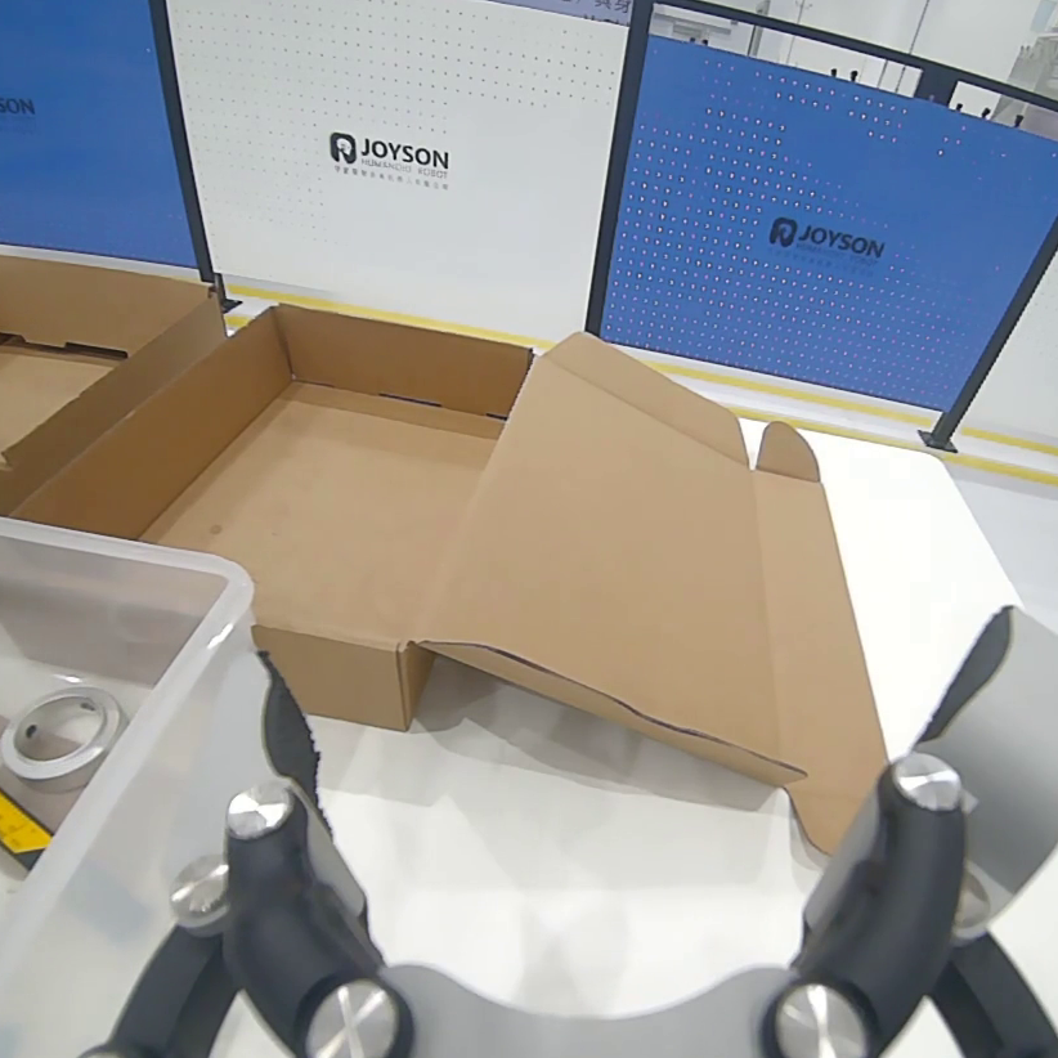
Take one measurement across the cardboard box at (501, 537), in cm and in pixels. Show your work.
Actual size ≈ 47.9 cm
Edge pixels: (107, 433), (856, 632)
Size in the image = √((856 - 107)² + (632 - 433)²) = 775 px
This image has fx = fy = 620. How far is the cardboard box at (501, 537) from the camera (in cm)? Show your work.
Depth = focal length × actual size / size in the image = 620 × 47.9 / 775 = 38.3 cm
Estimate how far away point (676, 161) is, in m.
1.952
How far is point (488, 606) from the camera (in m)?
0.295
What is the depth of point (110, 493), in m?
0.345
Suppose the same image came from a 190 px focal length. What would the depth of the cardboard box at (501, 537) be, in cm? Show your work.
Depth = focal length × actual size / size in the image = 190 × 47.9 / 775 = 11.7 cm
